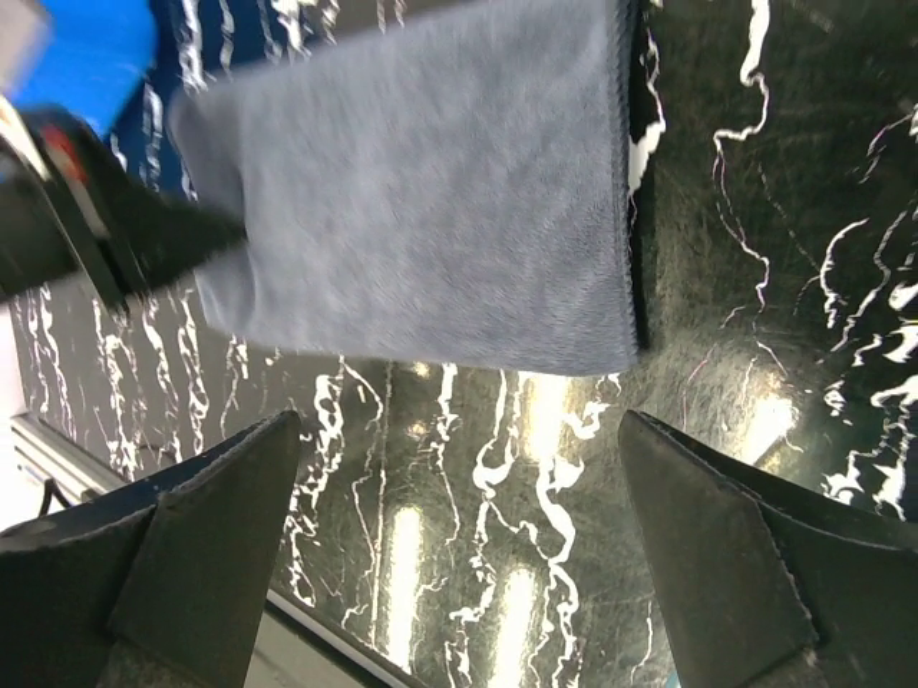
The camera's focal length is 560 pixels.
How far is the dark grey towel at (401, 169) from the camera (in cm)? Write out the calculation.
Physical size ≈ 17.5 cm
Opposite edges: (399, 31), (405, 359)
Size in pixels = √((405 - 399)² + (359 - 31)²) = 328 px
Distance = focal length · physical size / size in pixels = 560 · 17.5 / 328 = 29.9 cm
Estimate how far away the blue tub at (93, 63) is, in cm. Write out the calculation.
Physical size ≈ 6.3 cm
Opposite edges: (48, 42), (142, 74)
Size in pixels = √((142 - 48)² + (74 - 42)²) = 99 px
Distance = focal length · physical size / size in pixels = 560 · 6.3 / 99 = 35.6 cm
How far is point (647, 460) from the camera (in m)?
0.128
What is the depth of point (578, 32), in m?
0.240
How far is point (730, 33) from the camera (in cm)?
21.0
